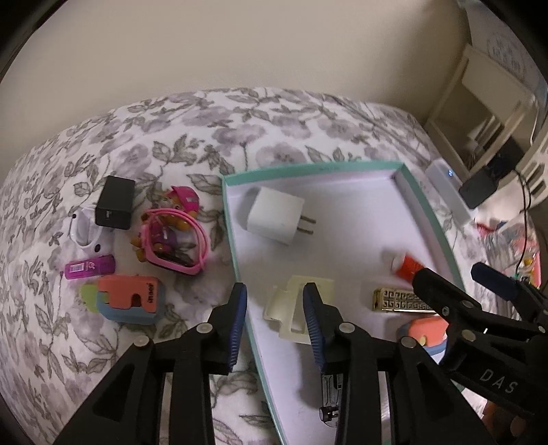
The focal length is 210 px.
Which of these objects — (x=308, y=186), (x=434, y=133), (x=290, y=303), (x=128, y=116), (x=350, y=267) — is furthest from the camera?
(x=434, y=133)

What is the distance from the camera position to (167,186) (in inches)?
8.53

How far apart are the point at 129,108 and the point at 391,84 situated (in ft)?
1.874

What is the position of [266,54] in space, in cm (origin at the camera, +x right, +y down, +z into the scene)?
(-1.2, -33.6, 28.4)

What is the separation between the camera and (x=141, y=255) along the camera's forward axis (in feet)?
0.521

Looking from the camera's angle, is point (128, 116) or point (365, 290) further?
point (128, 116)

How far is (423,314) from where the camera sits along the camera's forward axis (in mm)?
166

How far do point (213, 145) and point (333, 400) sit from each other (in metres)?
0.299

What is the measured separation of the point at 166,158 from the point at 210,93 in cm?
18.2

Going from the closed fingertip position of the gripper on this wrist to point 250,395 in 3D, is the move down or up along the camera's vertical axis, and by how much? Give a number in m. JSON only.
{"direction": "down", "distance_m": 0.097}

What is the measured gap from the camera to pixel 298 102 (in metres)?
0.314

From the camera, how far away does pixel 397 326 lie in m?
0.166

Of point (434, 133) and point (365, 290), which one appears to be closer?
point (365, 290)

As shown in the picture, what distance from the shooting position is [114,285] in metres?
0.142

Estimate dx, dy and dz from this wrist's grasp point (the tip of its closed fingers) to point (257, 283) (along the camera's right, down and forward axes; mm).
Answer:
(-13, 6, 47)

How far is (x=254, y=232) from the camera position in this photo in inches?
7.51

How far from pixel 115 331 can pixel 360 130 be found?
0.424 m

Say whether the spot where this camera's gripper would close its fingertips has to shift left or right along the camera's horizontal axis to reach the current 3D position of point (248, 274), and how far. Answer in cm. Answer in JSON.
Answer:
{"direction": "left", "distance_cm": 2.1}

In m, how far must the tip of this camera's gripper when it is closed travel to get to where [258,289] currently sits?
0.048

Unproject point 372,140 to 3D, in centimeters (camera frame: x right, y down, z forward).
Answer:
(15.9, -15.1, 28.6)

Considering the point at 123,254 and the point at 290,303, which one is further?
the point at 123,254

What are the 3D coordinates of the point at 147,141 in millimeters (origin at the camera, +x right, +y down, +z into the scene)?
(-186, -139, 249)

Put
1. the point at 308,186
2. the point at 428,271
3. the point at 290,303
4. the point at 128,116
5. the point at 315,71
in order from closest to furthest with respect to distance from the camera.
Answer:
the point at 428,271 < the point at 290,303 < the point at 308,186 < the point at 128,116 < the point at 315,71

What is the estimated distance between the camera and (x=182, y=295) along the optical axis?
0.552 feet

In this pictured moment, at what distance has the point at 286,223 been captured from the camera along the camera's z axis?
17.5cm

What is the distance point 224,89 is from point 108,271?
36.1 centimetres

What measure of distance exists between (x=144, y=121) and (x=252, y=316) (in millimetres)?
349
